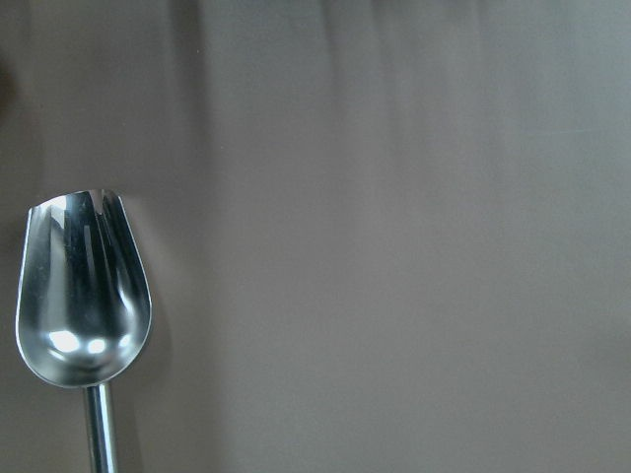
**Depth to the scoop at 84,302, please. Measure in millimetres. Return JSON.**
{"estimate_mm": 342}

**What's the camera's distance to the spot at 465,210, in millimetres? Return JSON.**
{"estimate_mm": 380}

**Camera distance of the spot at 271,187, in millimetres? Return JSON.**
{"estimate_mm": 374}

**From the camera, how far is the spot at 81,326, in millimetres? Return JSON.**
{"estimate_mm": 337}

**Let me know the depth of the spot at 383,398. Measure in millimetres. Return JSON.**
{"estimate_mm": 377}

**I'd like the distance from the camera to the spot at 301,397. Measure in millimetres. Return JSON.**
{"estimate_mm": 374}

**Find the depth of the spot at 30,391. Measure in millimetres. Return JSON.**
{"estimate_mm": 367}

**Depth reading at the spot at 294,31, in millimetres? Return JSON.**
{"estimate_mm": 374}

